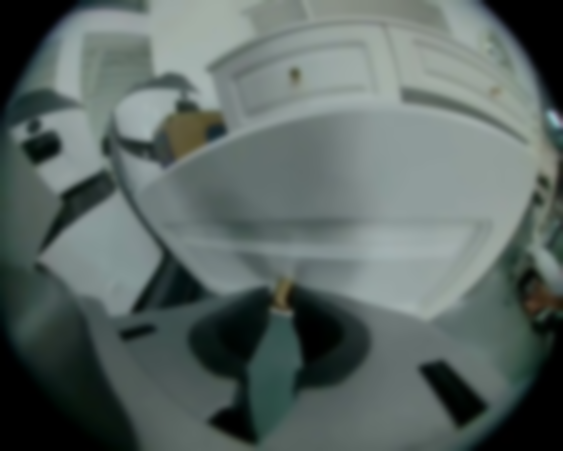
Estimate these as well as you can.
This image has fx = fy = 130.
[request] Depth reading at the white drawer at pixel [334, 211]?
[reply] 74 millimetres.
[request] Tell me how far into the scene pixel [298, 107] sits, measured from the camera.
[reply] 212 millimetres.
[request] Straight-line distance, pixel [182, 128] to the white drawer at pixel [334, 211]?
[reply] 424 millimetres.
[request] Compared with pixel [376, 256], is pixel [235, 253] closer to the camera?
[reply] Nope.
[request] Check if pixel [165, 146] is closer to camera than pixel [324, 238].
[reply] Nope.
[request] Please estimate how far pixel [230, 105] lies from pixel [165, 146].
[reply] 218 millimetres.
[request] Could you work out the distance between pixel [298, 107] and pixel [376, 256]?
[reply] 286 millimetres.
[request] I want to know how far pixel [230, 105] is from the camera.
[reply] 237 millimetres.
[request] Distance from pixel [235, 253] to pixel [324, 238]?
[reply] 79 millimetres.
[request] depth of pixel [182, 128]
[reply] 260 millimetres.
